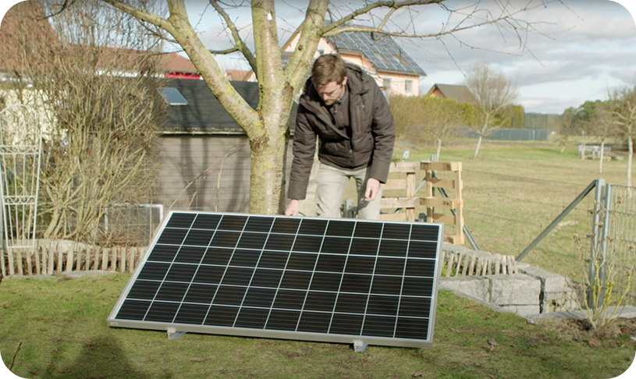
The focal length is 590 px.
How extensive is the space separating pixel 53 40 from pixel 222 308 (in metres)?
6.42

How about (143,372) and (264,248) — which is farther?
(264,248)

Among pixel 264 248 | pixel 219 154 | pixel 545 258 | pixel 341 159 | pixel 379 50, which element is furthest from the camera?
pixel 219 154

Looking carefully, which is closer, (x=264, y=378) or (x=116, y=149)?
(x=264, y=378)

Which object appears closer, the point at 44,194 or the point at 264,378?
the point at 264,378

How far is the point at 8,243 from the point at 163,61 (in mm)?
4970

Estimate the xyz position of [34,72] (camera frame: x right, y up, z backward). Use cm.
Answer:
(-429, 178, -887)

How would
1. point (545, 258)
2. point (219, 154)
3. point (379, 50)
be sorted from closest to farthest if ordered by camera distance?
point (379, 50)
point (545, 258)
point (219, 154)

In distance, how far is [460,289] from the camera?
658 centimetres

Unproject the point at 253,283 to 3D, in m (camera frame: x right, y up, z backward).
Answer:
(-0.49, -0.71, -4.40)

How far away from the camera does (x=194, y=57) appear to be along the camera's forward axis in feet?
19.3

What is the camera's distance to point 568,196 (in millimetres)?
20156

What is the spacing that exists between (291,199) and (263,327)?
1507mm

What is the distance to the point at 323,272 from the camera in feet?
14.5

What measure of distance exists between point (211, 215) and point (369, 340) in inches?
74.9

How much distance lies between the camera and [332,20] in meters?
7.72

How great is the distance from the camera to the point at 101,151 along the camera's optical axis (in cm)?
921

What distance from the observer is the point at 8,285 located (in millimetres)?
5965

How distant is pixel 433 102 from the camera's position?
154 feet

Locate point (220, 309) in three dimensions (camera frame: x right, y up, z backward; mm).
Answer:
(-701, -867, -4215)

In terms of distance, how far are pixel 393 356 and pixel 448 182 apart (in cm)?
644

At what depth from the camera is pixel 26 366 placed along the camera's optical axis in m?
3.78

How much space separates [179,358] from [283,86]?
3.25 meters
